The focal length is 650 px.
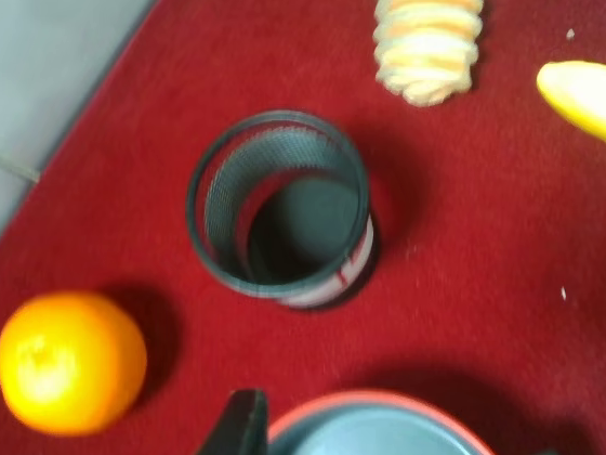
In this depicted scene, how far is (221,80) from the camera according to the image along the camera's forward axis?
424mm

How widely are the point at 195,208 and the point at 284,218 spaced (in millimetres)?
80

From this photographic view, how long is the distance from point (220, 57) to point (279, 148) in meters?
0.12

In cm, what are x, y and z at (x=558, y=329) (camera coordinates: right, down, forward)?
(13.4, 5.4, 34.9)

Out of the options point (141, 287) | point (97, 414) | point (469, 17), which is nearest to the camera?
point (97, 414)

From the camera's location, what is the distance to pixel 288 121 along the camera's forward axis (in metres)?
0.31

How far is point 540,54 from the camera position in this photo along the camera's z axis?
386mm

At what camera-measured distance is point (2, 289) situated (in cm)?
42.5

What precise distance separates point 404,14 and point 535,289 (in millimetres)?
167

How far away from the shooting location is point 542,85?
14.35 inches

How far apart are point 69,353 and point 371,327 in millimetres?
160

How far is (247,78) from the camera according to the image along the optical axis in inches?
16.54

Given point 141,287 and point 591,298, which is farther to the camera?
point 141,287

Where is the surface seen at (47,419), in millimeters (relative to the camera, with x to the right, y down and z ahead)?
(-125, 94, 324)

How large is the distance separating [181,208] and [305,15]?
0.15 meters

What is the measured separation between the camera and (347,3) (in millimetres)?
418

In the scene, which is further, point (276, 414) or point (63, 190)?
point (63, 190)

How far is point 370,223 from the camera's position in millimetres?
335

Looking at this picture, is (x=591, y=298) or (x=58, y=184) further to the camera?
(x=58, y=184)

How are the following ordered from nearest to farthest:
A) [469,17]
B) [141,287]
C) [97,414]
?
[97,414] < [469,17] < [141,287]

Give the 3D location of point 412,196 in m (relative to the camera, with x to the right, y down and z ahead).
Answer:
(0.064, -0.018, 0.382)

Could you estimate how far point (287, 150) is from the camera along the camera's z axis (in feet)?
1.12

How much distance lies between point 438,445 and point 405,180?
14.6cm
